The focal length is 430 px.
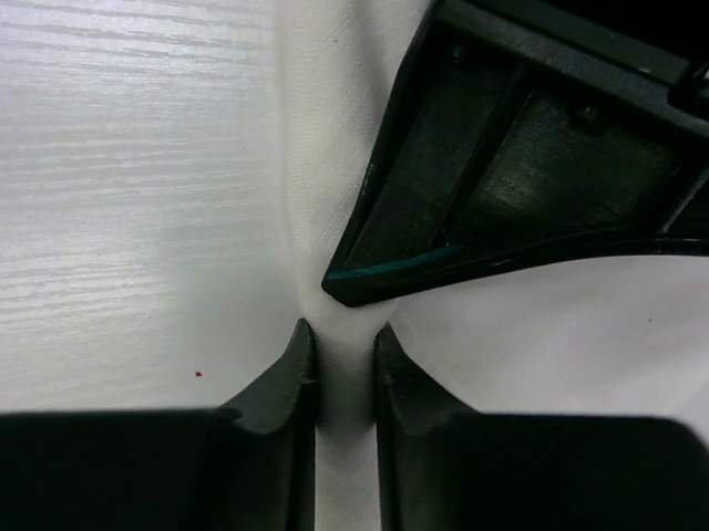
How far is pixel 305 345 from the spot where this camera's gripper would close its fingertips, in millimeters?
30

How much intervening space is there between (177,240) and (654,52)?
0.415 feet

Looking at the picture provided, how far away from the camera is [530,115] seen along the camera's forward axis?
0.093m

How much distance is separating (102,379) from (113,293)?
0.029m

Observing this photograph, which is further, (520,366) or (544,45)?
(520,366)

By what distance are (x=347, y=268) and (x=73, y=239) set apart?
0.268ft

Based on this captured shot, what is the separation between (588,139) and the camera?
3.50 inches

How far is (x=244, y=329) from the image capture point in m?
0.147

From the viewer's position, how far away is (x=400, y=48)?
122mm

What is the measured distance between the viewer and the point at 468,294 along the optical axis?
0.556ft

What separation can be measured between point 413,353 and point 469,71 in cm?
10.6

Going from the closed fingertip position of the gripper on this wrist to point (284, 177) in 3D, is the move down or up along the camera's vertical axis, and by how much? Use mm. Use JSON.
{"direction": "up", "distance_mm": 50}

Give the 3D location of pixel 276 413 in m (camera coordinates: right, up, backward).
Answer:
(-0.014, -0.026, -0.077)

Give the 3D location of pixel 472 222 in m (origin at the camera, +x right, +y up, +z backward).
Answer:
(0.029, 0.011, -0.105)

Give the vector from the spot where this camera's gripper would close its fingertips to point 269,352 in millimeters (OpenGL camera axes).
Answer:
(-27, -9, -3)

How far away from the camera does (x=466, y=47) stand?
9.1cm

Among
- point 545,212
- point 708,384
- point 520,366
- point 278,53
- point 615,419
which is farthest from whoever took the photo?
point 708,384

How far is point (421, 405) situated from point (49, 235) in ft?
0.381

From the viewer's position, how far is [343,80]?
0.128m

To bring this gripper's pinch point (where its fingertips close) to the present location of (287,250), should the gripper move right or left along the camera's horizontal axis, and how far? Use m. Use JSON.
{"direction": "left", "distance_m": 0.020}

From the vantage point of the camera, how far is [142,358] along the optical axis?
140mm

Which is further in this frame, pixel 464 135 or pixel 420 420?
pixel 464 135

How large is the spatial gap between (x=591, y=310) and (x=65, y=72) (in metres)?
0.209

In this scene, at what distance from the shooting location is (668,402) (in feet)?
0.695

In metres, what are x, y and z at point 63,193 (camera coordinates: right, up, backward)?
(-0.084, 0.021, -0.124)

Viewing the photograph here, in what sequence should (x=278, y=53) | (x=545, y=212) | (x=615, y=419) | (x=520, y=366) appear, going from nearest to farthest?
(x=615, y=419)
(x=545, y=212)
(x=278, y=53)
(x=520, y=366)

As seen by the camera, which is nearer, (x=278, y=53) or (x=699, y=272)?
(x=278, y=53)
